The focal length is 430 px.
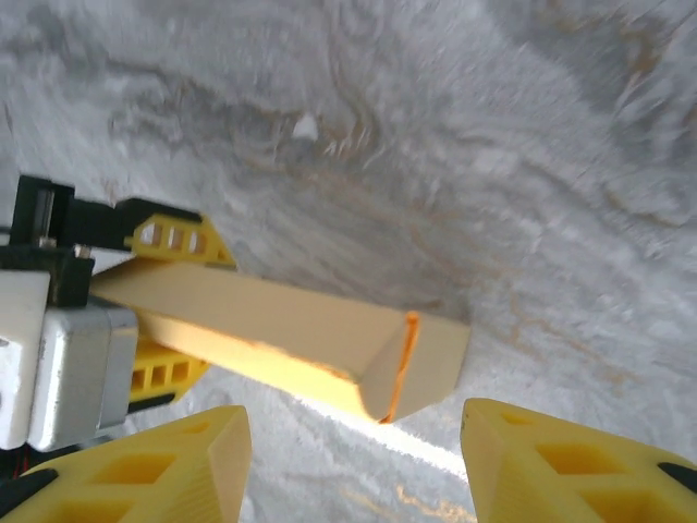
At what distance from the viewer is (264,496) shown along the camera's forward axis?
30.1 centimetres

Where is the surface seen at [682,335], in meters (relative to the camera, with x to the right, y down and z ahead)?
(0.157, 0.035, 0.199)

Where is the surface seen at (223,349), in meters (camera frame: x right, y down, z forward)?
(-0.047, 0.032, 0.157)

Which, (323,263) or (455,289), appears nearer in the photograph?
(455,289)

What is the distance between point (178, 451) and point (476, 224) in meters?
0.21

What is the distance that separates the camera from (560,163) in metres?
0.23

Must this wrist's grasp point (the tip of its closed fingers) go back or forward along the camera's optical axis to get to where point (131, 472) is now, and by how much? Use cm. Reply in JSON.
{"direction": "back", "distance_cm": 2.2}

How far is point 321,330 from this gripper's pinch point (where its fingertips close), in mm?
64

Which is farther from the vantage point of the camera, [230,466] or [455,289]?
[455,289]

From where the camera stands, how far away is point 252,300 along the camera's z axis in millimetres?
173

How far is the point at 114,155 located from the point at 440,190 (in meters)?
0.31

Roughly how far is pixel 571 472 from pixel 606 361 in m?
0.17

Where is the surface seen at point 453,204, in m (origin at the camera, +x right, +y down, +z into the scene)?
(0.061, -0.034, 0.251)

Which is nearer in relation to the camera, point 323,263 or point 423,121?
point 423,121

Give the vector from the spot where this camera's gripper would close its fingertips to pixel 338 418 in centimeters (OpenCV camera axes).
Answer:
(-0.9, 6.7, 18.4)

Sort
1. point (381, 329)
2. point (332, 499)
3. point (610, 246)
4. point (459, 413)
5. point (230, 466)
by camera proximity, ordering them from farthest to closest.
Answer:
1. point (332, 499)
2. point (459, 413)
3. point (610, 246)
4. point (381, 329)
5. point (230, 466)

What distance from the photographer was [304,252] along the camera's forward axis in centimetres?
29.6

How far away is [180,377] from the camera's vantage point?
0.21 metres

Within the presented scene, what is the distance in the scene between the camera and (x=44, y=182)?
16.6 centimetres

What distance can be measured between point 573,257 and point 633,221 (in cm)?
3.2

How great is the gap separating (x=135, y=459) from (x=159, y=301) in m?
0.12

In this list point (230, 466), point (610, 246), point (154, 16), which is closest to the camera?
point (230, 466)

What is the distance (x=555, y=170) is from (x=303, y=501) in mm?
262

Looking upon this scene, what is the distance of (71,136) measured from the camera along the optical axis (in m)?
0.43

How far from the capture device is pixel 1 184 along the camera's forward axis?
0.48 m

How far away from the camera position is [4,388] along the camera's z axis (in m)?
0.12

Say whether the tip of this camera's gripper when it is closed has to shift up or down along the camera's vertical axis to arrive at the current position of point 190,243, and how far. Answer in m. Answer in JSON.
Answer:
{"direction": "up", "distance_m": 0.045}
